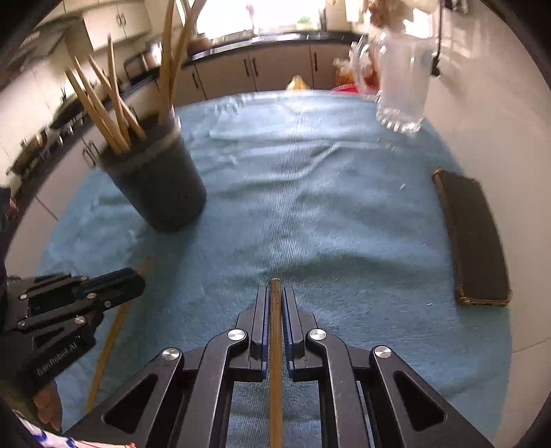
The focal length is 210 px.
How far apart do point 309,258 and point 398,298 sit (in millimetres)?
77

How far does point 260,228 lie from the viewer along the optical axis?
18.5 centimetres

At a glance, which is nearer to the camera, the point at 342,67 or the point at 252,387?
the point at 252,387

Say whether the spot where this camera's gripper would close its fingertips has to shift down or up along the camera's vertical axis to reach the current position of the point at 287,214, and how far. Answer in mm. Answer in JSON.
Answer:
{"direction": "up", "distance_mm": 58}

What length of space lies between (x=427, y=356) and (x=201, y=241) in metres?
0.212

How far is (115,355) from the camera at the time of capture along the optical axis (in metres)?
0.132

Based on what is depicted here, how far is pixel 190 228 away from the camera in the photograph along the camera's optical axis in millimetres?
197

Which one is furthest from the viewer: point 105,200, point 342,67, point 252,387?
point 342,67

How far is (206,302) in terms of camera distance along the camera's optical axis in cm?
15.4

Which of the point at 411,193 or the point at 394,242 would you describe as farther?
the point at 411,193

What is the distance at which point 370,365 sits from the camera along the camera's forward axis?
2.47 inches

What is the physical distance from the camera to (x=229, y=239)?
183mm

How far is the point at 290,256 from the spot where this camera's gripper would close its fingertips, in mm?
45

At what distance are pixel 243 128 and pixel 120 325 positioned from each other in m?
0.305

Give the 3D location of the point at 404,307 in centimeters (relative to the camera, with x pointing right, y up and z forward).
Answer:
(9.8, -5.1, 12.8)

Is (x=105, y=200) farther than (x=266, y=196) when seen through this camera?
Yes

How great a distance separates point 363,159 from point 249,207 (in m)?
0.144

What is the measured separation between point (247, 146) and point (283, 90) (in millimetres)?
1177

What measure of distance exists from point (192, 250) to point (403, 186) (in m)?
0.221

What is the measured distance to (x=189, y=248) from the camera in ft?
0.606

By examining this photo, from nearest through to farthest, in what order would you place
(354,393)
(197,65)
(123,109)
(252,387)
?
(354,393) → (252,387) → (123,109) → (197,65)

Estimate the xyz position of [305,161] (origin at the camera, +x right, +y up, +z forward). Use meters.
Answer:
(0.038, 0.087, 0.226)

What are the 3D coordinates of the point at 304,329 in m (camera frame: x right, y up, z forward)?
(0.014, -0.040, 0.086)

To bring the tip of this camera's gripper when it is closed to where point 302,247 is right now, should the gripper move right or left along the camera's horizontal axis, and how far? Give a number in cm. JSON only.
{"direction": "right", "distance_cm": 2.3}

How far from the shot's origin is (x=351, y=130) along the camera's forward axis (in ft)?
0.835

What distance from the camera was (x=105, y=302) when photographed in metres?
0.108

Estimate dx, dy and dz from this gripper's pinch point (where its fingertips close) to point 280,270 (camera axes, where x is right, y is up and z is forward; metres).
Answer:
(0.006, 0.012, 0.032)
